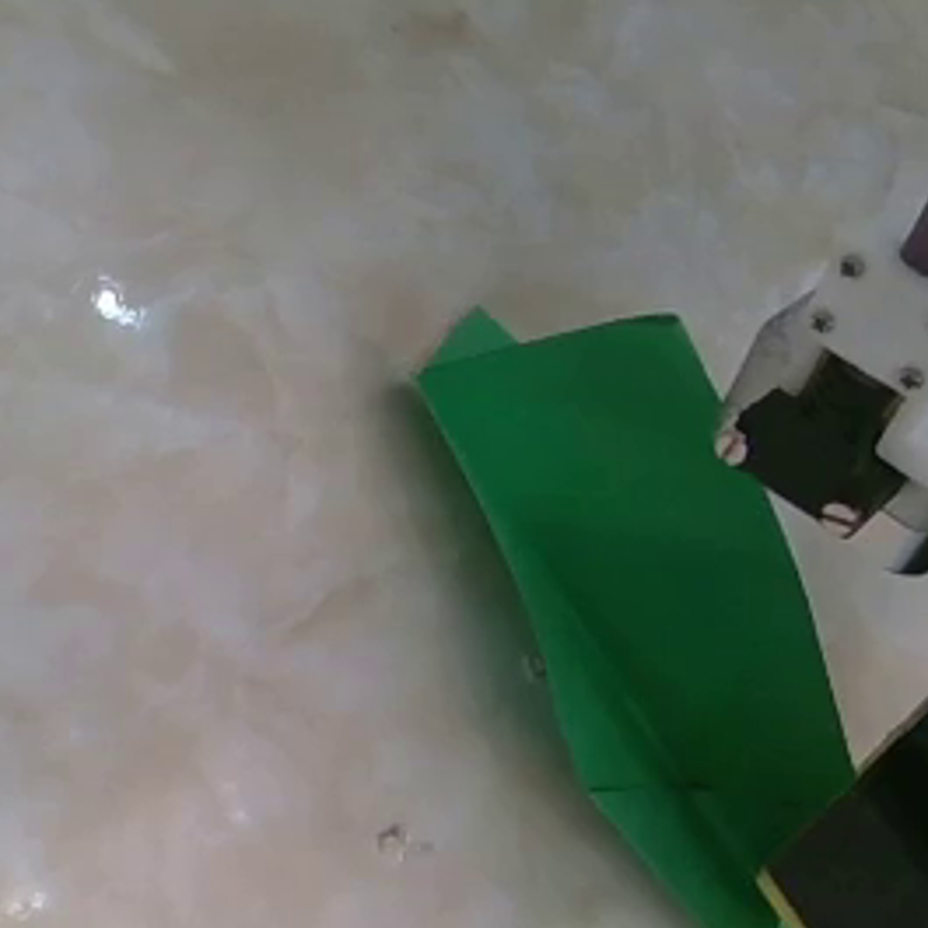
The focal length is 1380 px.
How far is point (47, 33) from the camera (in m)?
0.265
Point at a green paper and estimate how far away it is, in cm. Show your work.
Location: (649, 558)
Edge pixels: (575, 763), (821, 661)
Apparent size = sqrt((821 - 575)^2 + (763 - 661)^2) = 266 px
Physical size: about 5.1 cm
Distance = focal length * physical size / apparent size = 1380 * 5.1 / 266 = 26.5 cm
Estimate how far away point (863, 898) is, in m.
0.214
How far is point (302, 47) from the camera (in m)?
0.295
